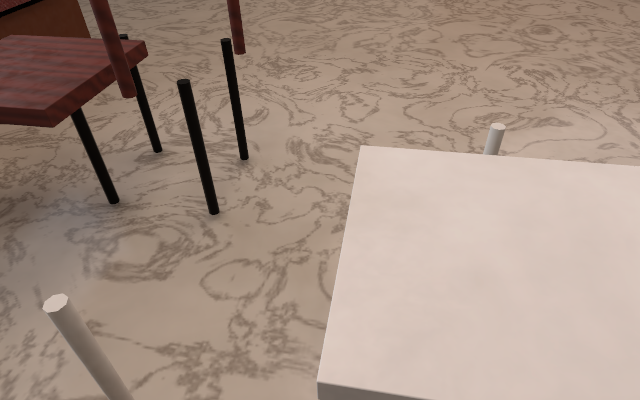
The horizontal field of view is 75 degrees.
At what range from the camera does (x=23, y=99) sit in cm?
92.1

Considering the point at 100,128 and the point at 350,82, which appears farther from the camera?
the point at 350,82

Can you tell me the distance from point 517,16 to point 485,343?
3134 millimetres

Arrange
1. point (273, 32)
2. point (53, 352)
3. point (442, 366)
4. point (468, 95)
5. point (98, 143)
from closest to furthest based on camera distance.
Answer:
1. point (442, 366)
2. point (53, 352)
3. point (98, 143)
4. point (468, 95)
5. point (273, 32)

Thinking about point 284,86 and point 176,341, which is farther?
point 284,86

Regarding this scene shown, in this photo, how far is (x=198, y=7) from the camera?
3297mm

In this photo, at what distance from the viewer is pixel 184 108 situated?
112.2 cm

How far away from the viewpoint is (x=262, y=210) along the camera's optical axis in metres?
1.389

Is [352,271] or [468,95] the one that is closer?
[352,271]

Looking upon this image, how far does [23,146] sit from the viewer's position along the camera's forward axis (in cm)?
173.3

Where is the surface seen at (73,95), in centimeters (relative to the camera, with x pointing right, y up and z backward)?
(-56.5, 23.9, -95.8)

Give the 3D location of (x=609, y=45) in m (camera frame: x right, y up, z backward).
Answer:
(1.721, 0.919, -2.485)

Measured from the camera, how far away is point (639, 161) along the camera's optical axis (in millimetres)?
1562

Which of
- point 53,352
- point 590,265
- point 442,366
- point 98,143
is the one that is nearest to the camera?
point 442,366

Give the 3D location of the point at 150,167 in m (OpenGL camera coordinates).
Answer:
(-0.647, 0.124, -1.596)

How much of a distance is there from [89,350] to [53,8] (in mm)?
2336

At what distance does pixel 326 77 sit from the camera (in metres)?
2.210

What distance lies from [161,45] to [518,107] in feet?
6.945

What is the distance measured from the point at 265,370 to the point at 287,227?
476 mm

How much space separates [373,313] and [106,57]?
3.337 ft

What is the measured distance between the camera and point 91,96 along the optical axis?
1.015 meters

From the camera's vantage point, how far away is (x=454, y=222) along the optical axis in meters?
0.609

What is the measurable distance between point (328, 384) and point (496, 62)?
2.330m
